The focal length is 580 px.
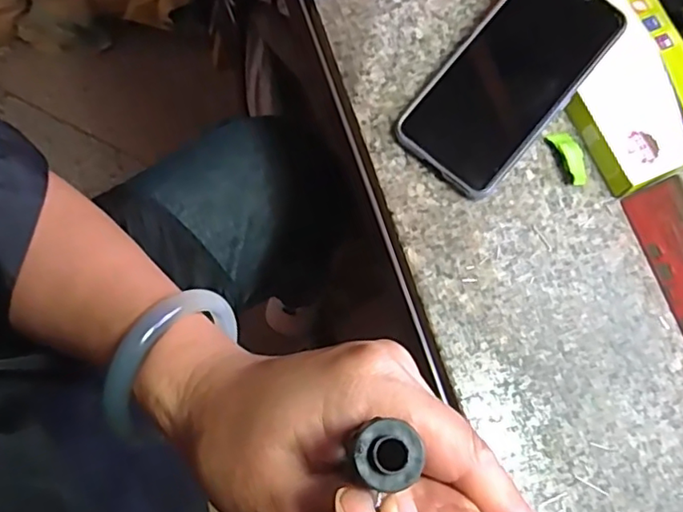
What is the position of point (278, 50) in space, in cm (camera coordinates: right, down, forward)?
(-8.4, -27.3, 79.7)

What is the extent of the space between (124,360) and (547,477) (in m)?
0.249

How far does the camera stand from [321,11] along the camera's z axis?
0.414 metres

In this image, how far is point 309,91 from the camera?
0.792 m

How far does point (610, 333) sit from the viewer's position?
361 mm

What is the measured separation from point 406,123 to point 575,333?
0.170 meters

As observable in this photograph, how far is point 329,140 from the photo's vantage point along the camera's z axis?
797mm

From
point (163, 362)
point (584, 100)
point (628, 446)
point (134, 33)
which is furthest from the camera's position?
point (134, 33)

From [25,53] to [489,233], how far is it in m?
1.268

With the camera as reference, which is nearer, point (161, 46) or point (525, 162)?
point (525, 162)

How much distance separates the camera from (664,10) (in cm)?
42.2

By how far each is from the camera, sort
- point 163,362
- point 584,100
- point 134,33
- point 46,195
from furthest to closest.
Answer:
1. point 134,33
2. point 584,100
3. point 46,195
4. point 163,362

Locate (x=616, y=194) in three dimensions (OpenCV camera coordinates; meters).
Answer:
(0.183, -0.040, 0.388)

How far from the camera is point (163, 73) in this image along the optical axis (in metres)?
1.263

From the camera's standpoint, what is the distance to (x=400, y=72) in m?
0.401

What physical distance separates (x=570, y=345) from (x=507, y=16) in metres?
0.218

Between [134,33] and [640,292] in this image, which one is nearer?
[640,292]

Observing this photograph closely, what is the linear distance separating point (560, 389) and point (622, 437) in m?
0.047

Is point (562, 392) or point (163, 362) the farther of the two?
point (562, 392)

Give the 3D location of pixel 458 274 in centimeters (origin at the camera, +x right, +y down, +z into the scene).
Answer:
(7.3, 1.2, 36.0)

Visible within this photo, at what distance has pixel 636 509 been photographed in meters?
0.328

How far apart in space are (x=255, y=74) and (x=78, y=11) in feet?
1.976

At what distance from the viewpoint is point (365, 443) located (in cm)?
14.5
